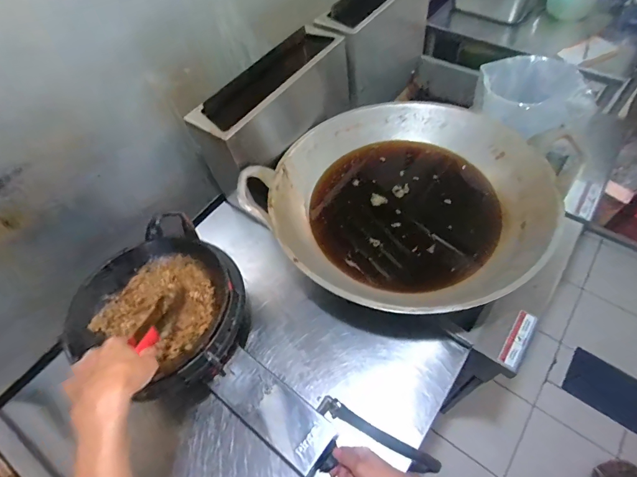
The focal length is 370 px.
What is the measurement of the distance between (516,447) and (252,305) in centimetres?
130.9

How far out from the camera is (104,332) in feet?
2.248

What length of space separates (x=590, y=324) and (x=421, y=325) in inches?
51.25

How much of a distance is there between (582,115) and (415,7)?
0.612 meters

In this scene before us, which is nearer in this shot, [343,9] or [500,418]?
[343,9]

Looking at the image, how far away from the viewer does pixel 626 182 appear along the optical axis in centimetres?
175.0

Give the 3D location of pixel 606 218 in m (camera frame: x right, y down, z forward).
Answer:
(1.334, -0.091, 1.619)

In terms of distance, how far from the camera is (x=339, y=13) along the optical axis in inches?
46.39

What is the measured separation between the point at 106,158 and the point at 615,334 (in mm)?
1995

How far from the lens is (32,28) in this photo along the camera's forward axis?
2.216 feet

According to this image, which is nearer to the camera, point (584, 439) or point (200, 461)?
point (200, 461)

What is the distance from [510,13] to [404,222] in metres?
1.133

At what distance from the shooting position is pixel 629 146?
151.4 cm

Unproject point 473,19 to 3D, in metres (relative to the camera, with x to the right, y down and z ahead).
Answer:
(0.649, -0.913, 1.488)

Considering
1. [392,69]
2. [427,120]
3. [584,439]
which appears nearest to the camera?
[427,120]

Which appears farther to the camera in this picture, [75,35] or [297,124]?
[297,124]

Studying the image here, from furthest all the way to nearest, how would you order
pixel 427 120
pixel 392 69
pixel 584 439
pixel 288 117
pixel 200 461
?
pixel 584 439, pixel 392 69, pixel 288 117, pixel 427 120, pixel 200 461

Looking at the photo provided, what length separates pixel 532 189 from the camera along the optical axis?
0.756 meters

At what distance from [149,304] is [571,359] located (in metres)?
1.614

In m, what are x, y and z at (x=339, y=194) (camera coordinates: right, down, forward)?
(0.053, -0.108, 0.881)

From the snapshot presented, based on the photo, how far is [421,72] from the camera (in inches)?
54.05

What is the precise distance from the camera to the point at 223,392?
0.660m

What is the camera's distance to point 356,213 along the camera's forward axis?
847mm
